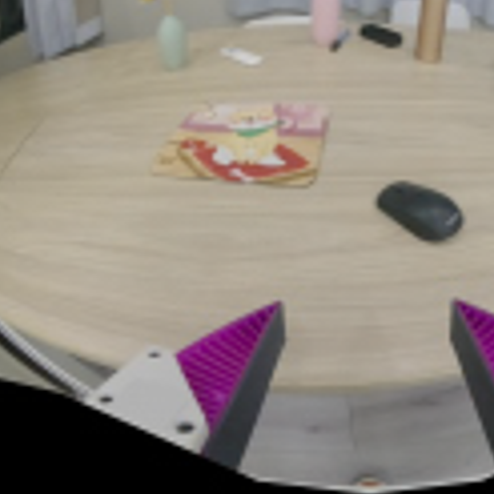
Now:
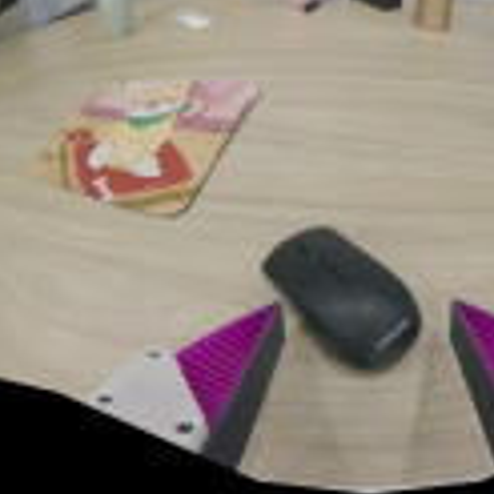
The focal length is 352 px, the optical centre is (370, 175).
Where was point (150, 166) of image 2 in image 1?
[274, 159]
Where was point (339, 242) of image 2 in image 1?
[414, 186]
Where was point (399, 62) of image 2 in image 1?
[413, 88]
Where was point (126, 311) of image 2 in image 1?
[294, 238]
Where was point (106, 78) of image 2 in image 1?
[188, 102]
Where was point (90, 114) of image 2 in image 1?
[192, 129]
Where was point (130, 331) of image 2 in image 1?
[301, 248]
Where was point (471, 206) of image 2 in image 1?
[475, 170]
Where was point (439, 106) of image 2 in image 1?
[445, 116]
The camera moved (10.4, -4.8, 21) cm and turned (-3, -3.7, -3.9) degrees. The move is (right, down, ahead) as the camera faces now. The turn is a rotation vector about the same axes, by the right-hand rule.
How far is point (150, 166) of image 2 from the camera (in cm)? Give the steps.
Same point in image 1: (274, 159)
Lens distortion: too large to triangulate
Depth by eye ≈ 28.2 cm
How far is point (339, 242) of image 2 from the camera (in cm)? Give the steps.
Same point in image 1: (414, 186)
Lens distortion: small
Corrected for the turn = (414, 186) rotated by (3, 3.7, 3.9) degrees = (437, 171)
Disparity in x = 437 − 339 = 98 px
Pixels from centre = 437 − 370 = 67 px
Depth = (focal length × move right − pixels from centre × move ahead) ÷ disparity = (352 × 10.4 − 67 × 21) ÷ 98 = (3660.8 − 1407) ÷ 98 = 2253.8 ÷ 98 = 23.0 cm
